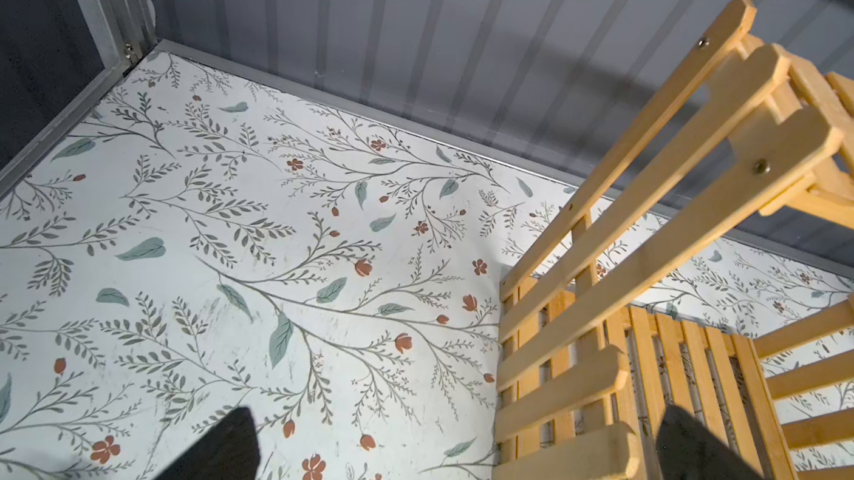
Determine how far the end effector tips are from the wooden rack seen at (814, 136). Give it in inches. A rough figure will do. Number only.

6

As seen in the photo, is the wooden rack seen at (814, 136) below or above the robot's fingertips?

above

